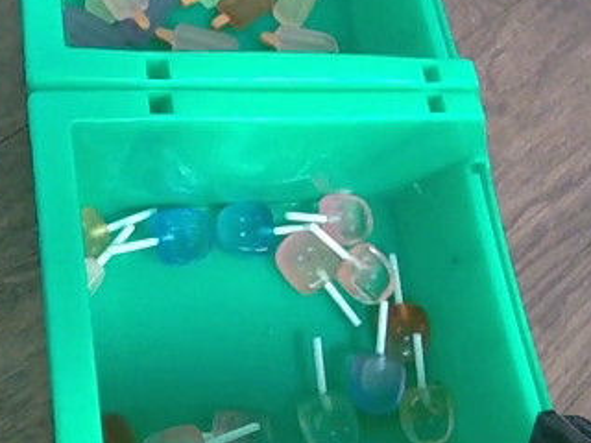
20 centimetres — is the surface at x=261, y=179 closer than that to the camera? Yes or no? no
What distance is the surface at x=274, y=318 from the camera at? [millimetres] Looks like 272 millimetres.
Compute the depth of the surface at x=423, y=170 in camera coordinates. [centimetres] Its depth is about 28.2 centimetres.
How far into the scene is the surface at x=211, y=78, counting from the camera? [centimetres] Estimated at 20.0 centimetres.
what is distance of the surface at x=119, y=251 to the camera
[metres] Looks like 0.244 metres.
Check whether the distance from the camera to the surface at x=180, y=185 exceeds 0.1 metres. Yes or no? yes
